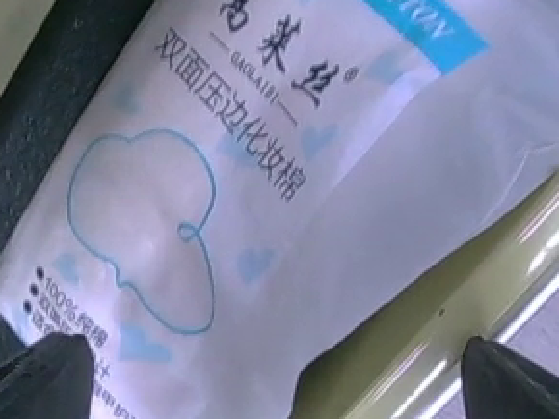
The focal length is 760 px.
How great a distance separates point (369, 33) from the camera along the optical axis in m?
0.13

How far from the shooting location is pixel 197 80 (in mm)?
148

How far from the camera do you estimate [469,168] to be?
0.423 feet

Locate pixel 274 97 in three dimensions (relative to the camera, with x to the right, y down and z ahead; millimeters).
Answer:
(-1, -20, 141)

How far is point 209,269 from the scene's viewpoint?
0.15 m

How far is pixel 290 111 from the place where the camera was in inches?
5.48

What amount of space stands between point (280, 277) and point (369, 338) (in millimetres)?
34

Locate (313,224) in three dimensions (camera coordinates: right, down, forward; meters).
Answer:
(0.006, 0.003, 0.137)

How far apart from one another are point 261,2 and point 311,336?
0.06 meters

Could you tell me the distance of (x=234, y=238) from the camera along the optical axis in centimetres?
14.5

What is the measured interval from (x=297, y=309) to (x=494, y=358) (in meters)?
0.04

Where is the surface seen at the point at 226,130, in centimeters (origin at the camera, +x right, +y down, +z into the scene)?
(-1.0, -1.5, 14.5)

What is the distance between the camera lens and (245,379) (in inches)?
5.85

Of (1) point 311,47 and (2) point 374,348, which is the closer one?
(1) point 311,47

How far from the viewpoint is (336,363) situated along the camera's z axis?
17.0 cm

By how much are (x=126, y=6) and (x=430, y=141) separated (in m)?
0.14

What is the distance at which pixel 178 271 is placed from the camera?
15.2cm

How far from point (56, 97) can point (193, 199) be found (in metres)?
0.12

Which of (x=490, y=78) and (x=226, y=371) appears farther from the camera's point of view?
(x=226, y=371)
